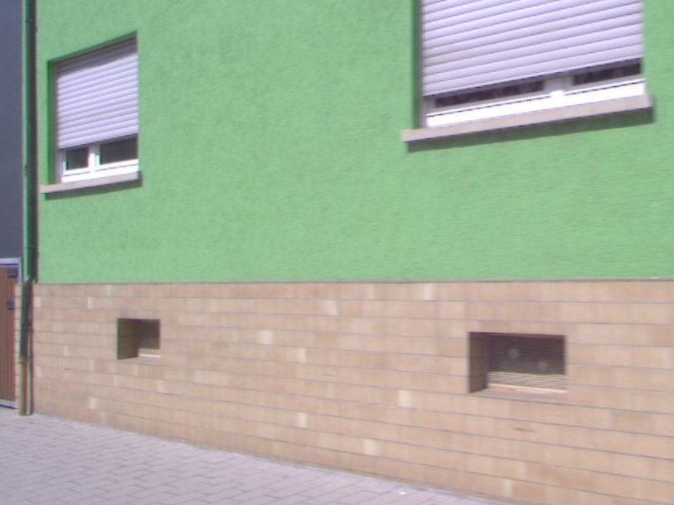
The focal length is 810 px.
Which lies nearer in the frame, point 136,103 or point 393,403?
point 393,403

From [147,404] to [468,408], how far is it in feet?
12.4

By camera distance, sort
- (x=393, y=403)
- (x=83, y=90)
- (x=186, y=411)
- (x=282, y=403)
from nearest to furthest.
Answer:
1. (x=393, y=403)
2. (x=282, y=403)
3. (x=186, y=411)
4. (x=83, y=90)

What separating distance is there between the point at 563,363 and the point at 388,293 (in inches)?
55.6

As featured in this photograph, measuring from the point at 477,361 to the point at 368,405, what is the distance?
1.00 metres

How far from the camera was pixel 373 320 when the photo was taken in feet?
19.6

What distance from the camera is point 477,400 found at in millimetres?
5261

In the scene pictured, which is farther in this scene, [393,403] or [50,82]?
[50,82]

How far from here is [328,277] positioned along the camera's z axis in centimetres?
641

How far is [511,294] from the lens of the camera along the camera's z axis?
5083 mm

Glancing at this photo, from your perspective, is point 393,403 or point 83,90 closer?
point 393,403

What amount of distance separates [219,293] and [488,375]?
2.77m

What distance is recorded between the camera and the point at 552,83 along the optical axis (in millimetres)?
5171

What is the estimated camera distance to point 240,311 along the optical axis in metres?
7.07

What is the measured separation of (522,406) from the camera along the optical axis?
4.98 metres

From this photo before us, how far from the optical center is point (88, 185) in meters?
8.88

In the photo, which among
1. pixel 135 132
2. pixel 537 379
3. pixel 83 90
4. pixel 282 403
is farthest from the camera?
pixel 83 90

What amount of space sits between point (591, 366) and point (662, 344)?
0.48m

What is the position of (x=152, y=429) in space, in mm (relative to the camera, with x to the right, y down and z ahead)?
(-1659, 1586, 7972)

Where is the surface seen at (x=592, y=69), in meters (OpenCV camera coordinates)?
(1.58, -1.09, 4.87)

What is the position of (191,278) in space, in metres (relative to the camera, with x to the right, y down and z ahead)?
(-1.26, 0.23, 7.70)

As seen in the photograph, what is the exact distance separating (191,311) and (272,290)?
3.68 feet

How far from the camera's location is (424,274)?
225 inches
